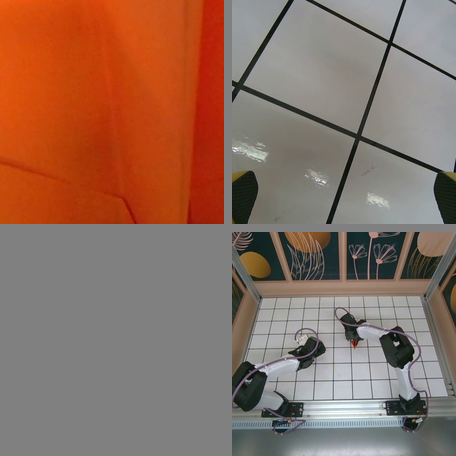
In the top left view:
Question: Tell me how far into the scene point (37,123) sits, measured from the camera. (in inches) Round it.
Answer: 4in.

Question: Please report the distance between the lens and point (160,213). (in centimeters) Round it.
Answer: 8cm.

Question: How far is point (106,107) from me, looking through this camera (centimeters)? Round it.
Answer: 9cm.

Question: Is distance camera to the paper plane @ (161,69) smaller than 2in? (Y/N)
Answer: N.

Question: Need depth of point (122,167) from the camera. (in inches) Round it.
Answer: 4in.

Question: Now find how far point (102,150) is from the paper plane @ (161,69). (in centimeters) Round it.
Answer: 3cm.

